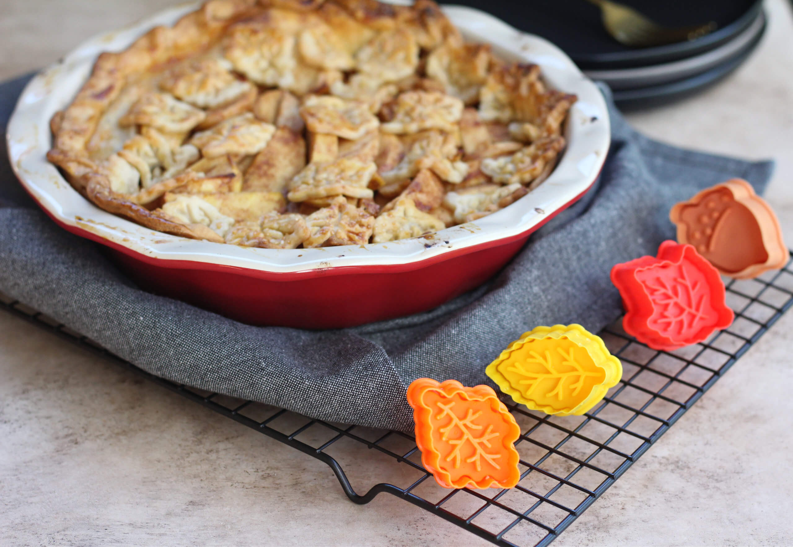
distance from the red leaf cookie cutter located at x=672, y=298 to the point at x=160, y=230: 9 inches.
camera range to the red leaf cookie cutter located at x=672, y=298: 21 inches.
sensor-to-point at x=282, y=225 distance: 21 inches.
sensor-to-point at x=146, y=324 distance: 20 inches.
